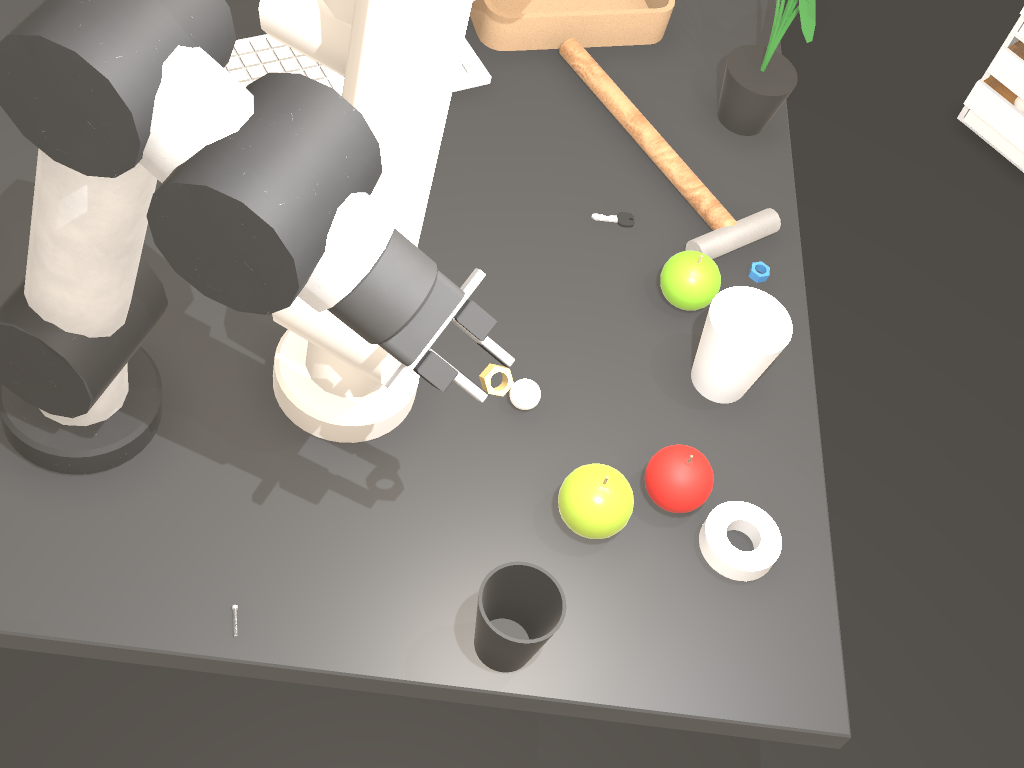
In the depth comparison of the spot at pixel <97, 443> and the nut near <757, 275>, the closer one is the spot at pixel <97, 443>.
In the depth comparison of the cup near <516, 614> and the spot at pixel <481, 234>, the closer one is the cup near <516, 614>.
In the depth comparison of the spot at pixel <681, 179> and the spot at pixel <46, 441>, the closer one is the spot at pixel <46, 441>.
